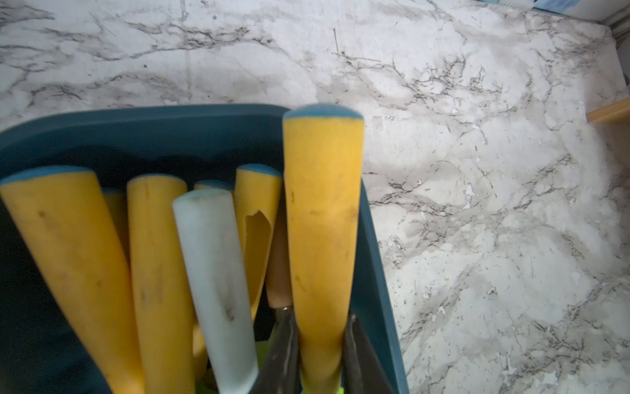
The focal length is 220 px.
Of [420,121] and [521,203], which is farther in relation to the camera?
[521,203]

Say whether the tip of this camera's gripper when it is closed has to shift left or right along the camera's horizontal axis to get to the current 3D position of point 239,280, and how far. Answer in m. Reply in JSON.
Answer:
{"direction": "left", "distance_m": 0.036}

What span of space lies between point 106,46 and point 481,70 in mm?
343

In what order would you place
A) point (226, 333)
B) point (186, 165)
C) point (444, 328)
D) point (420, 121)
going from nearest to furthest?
point (226, 333) → point (186, 165) → point (444, 328) → point (420, 121)

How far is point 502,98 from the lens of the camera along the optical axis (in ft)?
0.82

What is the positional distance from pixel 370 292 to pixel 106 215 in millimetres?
125

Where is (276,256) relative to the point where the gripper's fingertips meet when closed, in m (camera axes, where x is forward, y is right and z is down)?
(0.040, -0.025, -0.018)

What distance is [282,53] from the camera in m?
0.18

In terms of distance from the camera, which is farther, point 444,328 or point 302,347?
point 444,328

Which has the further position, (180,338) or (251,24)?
(251,24)

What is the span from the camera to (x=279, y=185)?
0.12 meters

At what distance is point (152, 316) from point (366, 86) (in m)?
0.21

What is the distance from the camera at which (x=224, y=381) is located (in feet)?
0.32

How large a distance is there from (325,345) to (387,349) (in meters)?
0.06

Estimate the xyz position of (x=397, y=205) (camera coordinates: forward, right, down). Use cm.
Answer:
(19.5, 7.1, 0.4)

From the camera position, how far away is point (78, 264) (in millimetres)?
85

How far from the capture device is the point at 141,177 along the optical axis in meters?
0.10

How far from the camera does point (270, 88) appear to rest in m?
0.18

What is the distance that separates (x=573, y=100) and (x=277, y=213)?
0.41 m

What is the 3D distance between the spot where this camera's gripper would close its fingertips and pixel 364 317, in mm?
43

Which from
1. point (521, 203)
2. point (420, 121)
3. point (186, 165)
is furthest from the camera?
point (521, 203)

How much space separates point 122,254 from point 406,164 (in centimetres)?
20.5

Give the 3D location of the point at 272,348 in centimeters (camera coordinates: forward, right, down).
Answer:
(7.2, -1.5, 4.5)

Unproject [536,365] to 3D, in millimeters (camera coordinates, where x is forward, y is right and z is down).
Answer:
(214, 214, 151)

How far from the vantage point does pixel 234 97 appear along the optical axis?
0.549 ft

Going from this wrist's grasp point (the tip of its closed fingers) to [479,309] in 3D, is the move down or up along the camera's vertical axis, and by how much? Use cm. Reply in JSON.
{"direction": "down", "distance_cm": 4.4}

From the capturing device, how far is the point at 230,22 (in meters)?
0.17
